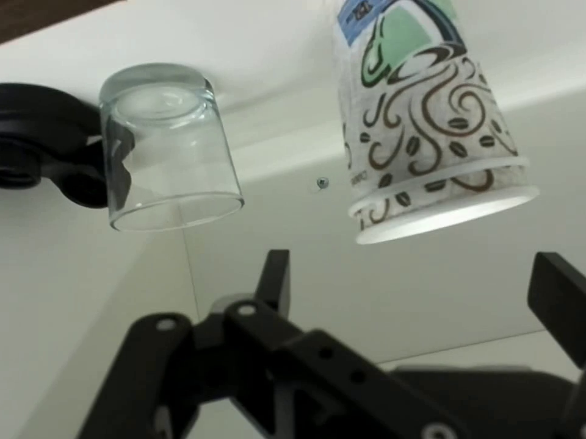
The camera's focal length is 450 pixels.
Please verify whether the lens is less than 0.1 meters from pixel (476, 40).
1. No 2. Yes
1.
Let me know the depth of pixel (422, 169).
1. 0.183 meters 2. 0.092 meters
1.
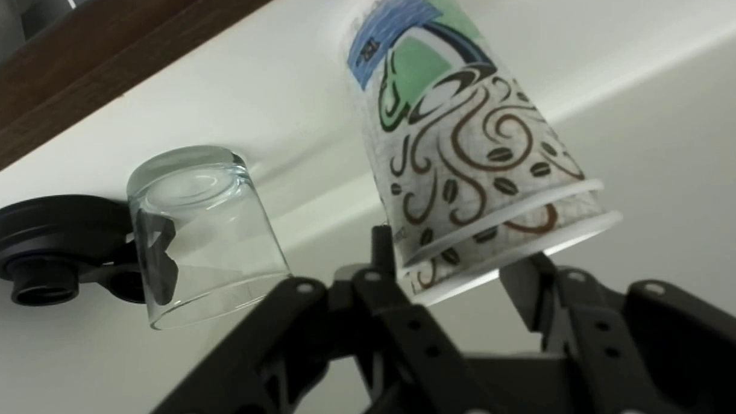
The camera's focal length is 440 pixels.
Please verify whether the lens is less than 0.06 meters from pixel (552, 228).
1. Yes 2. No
2.
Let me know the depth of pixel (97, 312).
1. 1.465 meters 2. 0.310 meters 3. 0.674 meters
2.
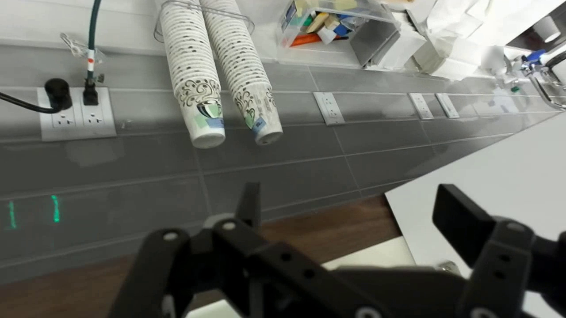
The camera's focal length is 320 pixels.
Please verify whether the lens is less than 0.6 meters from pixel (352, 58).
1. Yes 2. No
2.
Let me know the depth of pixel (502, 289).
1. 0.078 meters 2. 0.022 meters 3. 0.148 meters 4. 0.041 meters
1.
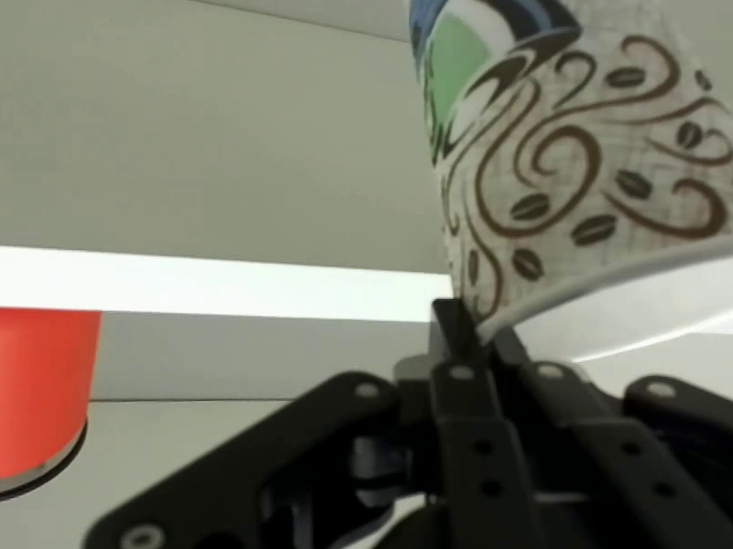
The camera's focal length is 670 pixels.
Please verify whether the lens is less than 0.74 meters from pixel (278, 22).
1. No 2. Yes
2.
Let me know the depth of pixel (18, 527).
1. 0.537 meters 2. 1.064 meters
1.
